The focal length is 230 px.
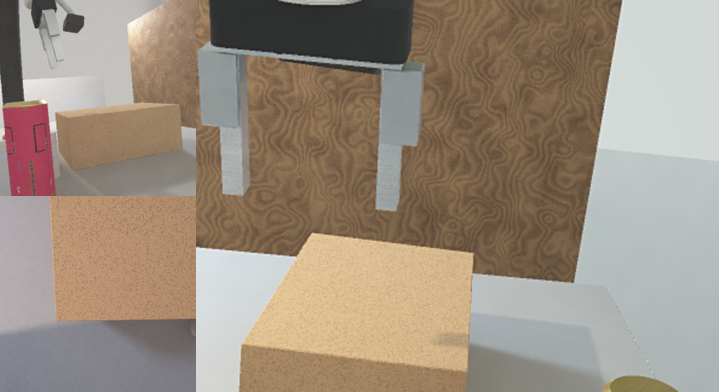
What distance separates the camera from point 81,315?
0.637 ft

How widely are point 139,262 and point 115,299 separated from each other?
36mm

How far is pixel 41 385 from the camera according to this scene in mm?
309

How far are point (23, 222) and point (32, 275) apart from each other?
0.210 ft

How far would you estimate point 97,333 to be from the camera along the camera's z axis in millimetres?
297

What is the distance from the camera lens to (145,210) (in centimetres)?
18.1

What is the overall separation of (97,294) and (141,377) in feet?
0.555

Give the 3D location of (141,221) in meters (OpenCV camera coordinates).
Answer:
(0.035, -0.057, 0.182)

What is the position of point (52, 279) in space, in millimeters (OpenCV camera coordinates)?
(-57, -18, 286)

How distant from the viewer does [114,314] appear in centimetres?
19.4

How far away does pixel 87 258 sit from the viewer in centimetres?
18.7

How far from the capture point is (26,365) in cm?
30.5

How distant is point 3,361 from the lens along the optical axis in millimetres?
304

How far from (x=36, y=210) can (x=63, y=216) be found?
0.360 feet

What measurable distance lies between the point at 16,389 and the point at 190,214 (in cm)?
29.4

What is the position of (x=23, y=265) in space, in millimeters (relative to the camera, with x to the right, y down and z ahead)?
(-92, -35, 284)

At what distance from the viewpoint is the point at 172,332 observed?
11.64 inches
